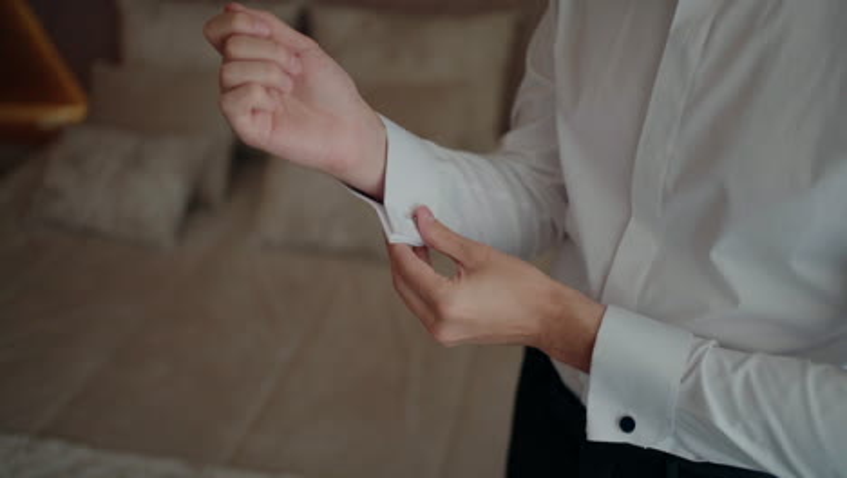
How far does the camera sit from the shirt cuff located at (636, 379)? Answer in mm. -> Approx. 1041mm
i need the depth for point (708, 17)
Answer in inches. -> Approx. 40.1in
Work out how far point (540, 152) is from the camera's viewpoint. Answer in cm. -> Approx. 125.2cm
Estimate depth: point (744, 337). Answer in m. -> Approx. 1.066m
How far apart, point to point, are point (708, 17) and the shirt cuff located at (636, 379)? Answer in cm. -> Approx. 33.5cm
